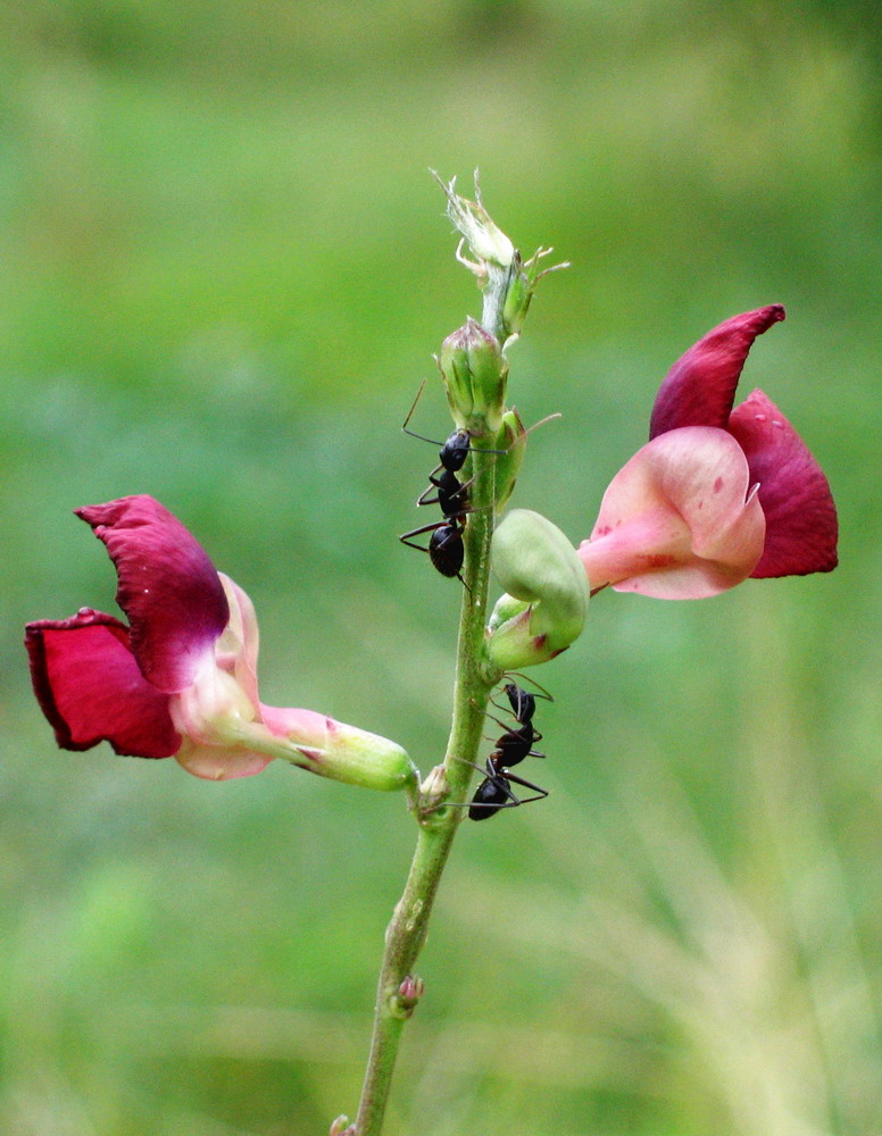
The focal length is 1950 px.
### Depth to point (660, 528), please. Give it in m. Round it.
0.11 m or so.

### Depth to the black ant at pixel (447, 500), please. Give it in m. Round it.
0.10 m or so.

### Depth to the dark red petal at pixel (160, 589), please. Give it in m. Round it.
0.10 m or so.

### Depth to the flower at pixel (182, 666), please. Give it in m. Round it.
0.11 m or so.

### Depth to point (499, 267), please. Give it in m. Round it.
0.10 m or so.

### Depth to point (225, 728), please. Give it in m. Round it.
0.11 m or so.

